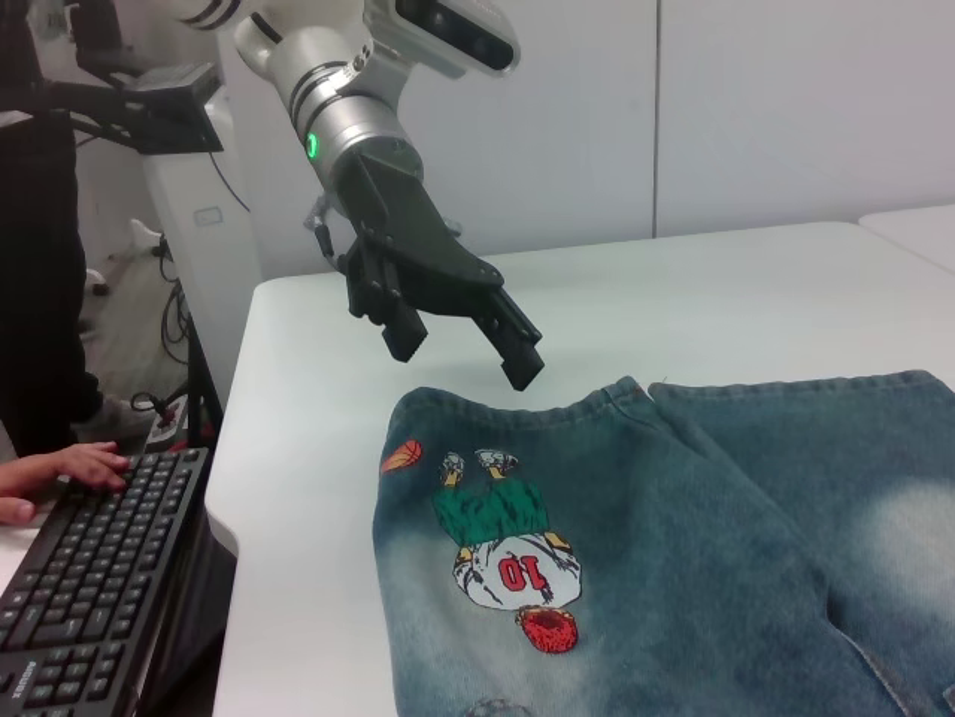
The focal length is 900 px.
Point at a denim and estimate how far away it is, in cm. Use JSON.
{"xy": [582, 560], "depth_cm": 44.4}
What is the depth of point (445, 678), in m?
0.369
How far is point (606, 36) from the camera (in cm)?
79.3
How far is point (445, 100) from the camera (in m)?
0.801
